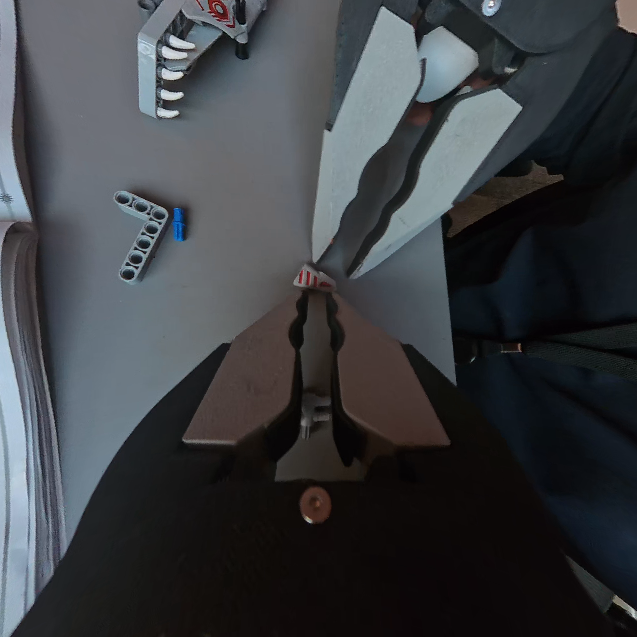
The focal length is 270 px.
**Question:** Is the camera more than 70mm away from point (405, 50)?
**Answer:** Yes.

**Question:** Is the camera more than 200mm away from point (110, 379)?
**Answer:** No.

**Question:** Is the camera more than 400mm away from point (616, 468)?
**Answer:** No.

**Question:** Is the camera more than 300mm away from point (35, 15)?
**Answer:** No.

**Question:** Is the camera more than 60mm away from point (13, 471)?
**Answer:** Yes.

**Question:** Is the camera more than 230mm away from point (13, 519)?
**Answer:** No.

